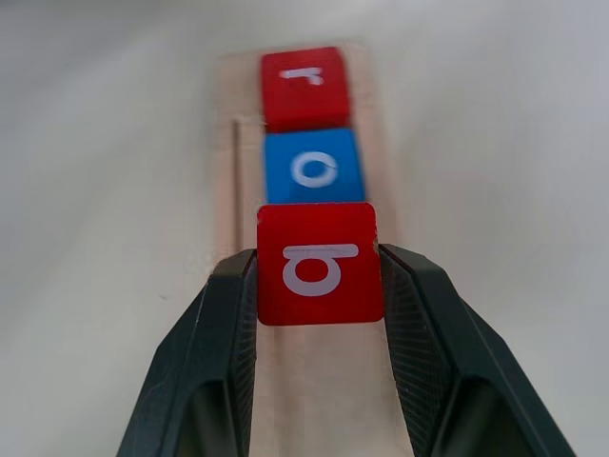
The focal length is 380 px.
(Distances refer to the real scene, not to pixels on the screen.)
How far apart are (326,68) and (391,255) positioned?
0.073 metres

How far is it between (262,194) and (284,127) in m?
0.023

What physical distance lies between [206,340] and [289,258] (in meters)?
0.037

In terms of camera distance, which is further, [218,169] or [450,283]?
[218,169]

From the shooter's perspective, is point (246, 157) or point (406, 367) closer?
point (406, 367)

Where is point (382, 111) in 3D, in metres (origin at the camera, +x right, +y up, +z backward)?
(0.030, 0.042, -0.136)

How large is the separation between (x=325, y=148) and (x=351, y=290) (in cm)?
4.8

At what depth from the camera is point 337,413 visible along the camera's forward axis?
99mm

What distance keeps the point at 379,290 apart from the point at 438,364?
3.5 centimetres

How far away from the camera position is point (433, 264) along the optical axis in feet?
0.265

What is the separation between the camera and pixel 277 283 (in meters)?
0.095

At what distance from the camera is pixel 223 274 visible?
80 mm

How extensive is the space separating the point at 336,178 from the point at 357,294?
0.039 meters

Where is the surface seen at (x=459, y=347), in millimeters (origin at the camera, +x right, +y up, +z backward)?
(26, -19, -60)

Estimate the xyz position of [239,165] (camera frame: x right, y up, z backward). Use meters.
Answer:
(-0.021, 0.022, -0.131)

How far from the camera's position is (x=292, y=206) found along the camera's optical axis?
0.100 metres

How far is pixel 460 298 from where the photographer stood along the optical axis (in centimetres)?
6.9

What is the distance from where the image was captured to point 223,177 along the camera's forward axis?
0.428 ft

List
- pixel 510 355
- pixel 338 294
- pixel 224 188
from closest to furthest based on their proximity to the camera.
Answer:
pixel 510 355
pixel 338 294
pixel 224 188

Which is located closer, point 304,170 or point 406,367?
point 406,367

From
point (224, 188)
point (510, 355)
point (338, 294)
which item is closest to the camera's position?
point (510, 355)

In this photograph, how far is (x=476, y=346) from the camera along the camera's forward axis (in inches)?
2.39

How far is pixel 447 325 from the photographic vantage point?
0.208ft
